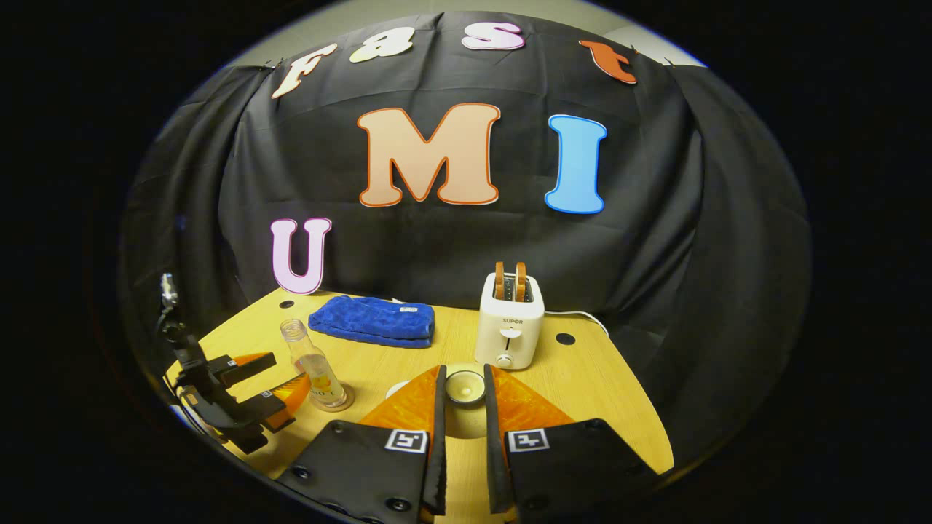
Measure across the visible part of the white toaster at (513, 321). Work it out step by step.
Real size: about 11.5 cm
Endpoints: (479, 317), (540, 325)
Apparent size = sqrt((540 - 479)^2 + (325 - 317)^2) = 62 px
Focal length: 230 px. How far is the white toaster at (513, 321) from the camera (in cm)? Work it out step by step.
Distance = focal length * real size / apparent size = 230 * 11.5 / 62 = 42.7 cm
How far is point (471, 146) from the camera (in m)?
0.52
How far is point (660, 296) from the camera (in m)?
0.55
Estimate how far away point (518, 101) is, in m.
0.45
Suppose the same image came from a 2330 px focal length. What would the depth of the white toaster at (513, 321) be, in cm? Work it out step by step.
Distance = focal length * real size / apparent size = 2330 * 11.5 / 62 = 432.2 cm
